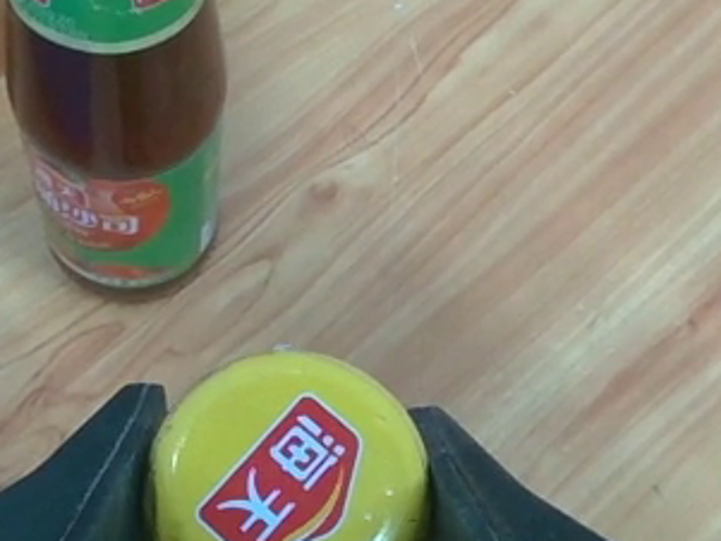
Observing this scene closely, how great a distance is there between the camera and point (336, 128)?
0.356m

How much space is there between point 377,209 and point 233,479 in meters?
0.236

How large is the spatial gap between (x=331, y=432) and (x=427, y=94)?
26.2 cm

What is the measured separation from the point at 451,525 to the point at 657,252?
26.6cm

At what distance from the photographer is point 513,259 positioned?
0.346m

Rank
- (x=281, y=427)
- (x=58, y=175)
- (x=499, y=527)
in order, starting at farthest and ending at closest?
1. (x=58, y=175)
2. (x=281, y=427)
3. (x=499, y=527)

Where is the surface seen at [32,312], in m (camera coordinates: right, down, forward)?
(-0.101, 0.013, 0.312)

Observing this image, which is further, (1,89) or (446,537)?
(1,89)

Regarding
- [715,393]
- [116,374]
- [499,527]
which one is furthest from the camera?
[715,393]

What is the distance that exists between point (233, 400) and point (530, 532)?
3.9cm

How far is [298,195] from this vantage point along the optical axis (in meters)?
0.343

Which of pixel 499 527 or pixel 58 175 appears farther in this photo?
pixel 58 175

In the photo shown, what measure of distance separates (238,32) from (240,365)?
0.262 metres

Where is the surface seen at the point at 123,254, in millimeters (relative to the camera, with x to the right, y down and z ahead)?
(-66, -4, 284)

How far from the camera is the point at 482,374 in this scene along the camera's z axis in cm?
32.8

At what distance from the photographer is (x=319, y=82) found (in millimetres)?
362

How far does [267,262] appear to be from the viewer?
331 mm

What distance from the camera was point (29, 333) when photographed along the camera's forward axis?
1.015 feet

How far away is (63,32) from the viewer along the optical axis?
203 mm

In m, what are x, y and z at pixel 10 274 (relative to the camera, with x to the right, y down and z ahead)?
(-0.110, 0.001, 0.316)

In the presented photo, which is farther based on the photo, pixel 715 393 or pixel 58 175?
pixel 715 393

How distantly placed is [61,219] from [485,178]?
5.87 inches

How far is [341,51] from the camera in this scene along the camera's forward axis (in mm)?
369
